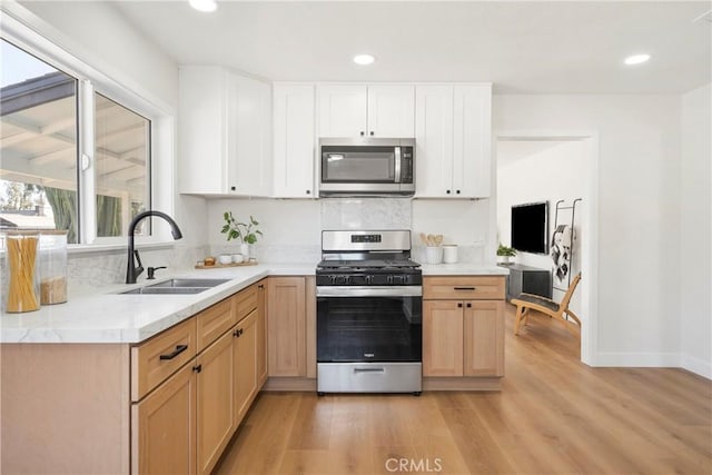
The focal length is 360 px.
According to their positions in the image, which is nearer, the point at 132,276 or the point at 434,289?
the point at 132,276

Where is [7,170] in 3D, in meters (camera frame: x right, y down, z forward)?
(-1.42, -0.27, 1.48)

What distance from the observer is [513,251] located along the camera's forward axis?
6.22 m

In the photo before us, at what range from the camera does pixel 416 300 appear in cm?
265

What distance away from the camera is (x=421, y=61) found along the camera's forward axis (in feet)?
8.51

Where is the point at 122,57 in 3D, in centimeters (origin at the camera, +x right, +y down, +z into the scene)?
(-133, -103, 207)

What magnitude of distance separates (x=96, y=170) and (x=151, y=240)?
24.4 inches

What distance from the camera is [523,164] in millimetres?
6305

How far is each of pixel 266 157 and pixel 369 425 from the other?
6.94 ft

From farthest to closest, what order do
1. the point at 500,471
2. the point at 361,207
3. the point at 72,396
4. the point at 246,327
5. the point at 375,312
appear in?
the point at 361,207
the point at 375,312
the point at 246,327
the point at 500,471
the point at 72,396

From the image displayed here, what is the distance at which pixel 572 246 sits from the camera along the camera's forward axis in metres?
4.74

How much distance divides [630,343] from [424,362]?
2.05 meters

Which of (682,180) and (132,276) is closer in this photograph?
(132,276)

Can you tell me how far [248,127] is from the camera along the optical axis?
9.34 feet

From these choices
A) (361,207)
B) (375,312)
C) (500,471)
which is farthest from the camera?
(361,207)

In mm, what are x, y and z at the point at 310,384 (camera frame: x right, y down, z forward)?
(-342, 1114, 2748)

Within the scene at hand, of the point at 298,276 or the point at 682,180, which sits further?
the point at 682,180

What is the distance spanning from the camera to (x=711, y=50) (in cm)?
245

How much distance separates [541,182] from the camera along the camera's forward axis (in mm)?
5664

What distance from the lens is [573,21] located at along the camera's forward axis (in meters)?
2.09

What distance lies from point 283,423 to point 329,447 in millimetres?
406

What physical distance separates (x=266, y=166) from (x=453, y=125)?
1.57m

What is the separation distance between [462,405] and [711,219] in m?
2.63
